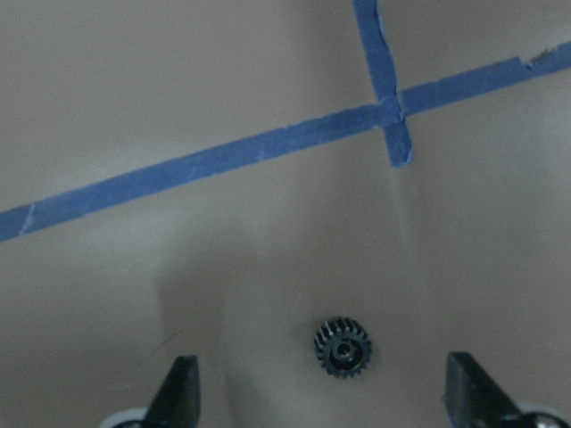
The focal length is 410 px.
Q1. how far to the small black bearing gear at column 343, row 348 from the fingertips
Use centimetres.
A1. 1.3 centimetres from the fingertips.

